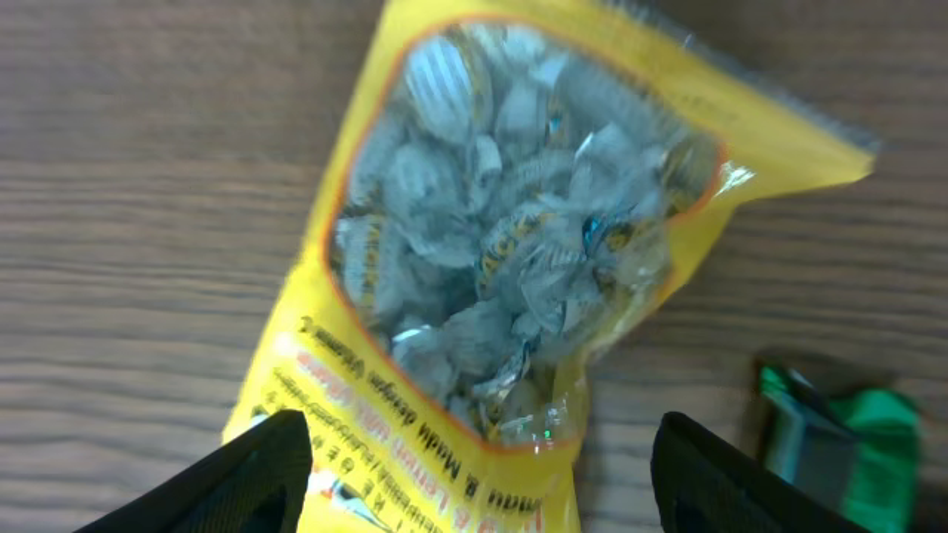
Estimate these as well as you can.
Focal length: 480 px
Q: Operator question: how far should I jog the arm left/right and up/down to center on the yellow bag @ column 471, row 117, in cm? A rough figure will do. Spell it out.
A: left: zero centimetres, up: five centimetres
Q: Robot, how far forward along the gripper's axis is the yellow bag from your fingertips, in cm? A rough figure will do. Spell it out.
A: five centimetres
